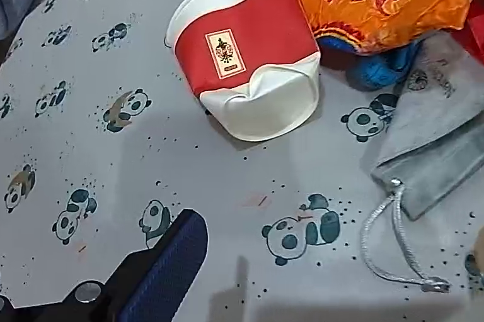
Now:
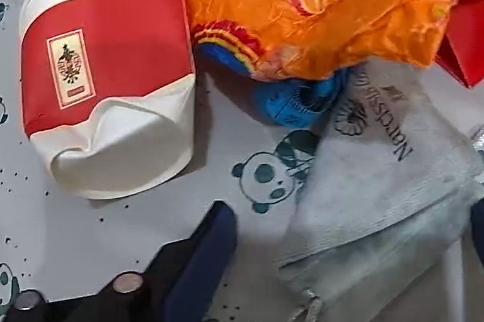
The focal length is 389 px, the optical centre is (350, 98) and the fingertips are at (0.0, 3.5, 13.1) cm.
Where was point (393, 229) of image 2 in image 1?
[448, 140]
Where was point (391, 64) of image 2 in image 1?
[440, 42]
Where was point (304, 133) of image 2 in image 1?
[388, 95]
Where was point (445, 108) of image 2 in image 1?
[475, 69]
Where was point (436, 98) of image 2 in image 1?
[469, 63]
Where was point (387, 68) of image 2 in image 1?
[438, 48]
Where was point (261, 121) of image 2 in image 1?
[358, 89]
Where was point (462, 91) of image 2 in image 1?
out of view
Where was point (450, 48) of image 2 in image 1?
[474, 39]
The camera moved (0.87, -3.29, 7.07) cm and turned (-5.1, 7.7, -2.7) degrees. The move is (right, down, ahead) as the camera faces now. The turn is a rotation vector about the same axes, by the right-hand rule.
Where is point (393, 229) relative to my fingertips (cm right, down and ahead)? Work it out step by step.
Same point in image 1: (448, 140)
Lens distortion: small
Without the rotation = (448, 140) rotated by (5.1, -7.7, 2.7) degrees = (392, 108)
Shift in y = 108 - 229 = -121 px
Pixels from centre = 108 - 98 = 10 px
Depth = (focal length · move down - pixels from centre · move ahead) / shift = (389 · (-3.29) - 10 · 7.07) / (-121) = (-1279.81 - 70.7) / (-121) = -1350.51 / (-121) = 11.2 cm
Right of the camera = (x - centre x) · depth / focal length = (393 - 350) · 11.2 / 389 = 1.2 cm
Down from the camera = (y - centre y) · depth / focal length = (229 - 98) · 11.2 / 389 = 3.8 cm
Offset = (right, down, depth) - fingertips = (1.2, 3.8, 11.2) - (0.0, 3.5, 13.1) = (1.2, 0.3, -1.9) cm
Between the fingers? yes
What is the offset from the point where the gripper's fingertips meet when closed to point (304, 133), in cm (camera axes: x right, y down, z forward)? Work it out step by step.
Same point in image 1: (388, 95)
Lens distortion: small
Without the rotation = (388, 95) rotated by (5.1, -7.7, 2.7) degrees = (337, 61)
Shift in y = 61 - 133 = -72 px
Pixels from centre = 61 - 98 = -37 px
Depth = (focal length · move down - pixels from centre · move ahead) / shift = (389 · (-3.29) - (-37) · 7.07) / (-72) = (-1279.81 - (-261.59)) / (-72) = -1018.22 / (-72) = 14.1 cm
Right of the camera = (x - centre x) · depth / focal length = (304 - 350) · 14.1 / 389 = -1.7 cm
Down from the camera = (y - centre y) · depth / focal length = (133 - 98) · 14.1 / 389 = 1.3 cm
Offset = (right, down, depth) - fingertips = (-1.7, 1.3, 14.1) - (0.0, 3.5, 13.1) = (-1.7, -2.2, 1.0) cm
Between the fingers? no
